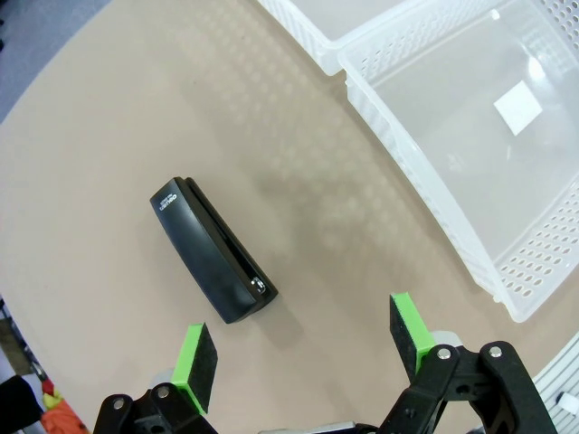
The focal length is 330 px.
Query: I'd like the distance from the camera to the small black stapler @ (213,264). Reply in plain English.
Result: From where the picture was taken, the small black stapler @ (213,264) is about 214 mm away.
Query: I'd like the distance from the camera to the surface at (175,294). Reply in plain English.
Result: From where the picture was taken, the surface at (175,294) is about 267 mm away.
Query: I'd like the distance from the camera to the surface at (32,135). Reply in plain English.
Result: From where the picture was taken, the surface at (32,135) is about 275 mm away.
Query: I'd like the distance from the camera to the surface at (46,327). Reply in plain English.
Result: From where the picture was taken, the surface at (46,327) is about 280 mm away.
Query: I'd like the distance from the camera to the surface at (80,360). Reply in plain English.
Result: From where the picture was taken, the surface at (80,360) is about 278 mm away.
Query: I'd like the distance from the camera to the surface at (88,14). Reply in plain English.
Result: From where the picture was taken, the surface at (88,14) is about 1150 mm away.
Query: distance from camera to the surface at (52,230)? Reply in plain English.
Result: The image puts the surface at (52,230) at a depth of 275 mm.
Query: If I'm looking through this camera, how far away is the surface at (390,184)? Reply in plain English.
Result: From the lens, the surface at (390,184) is about 252 mm away.
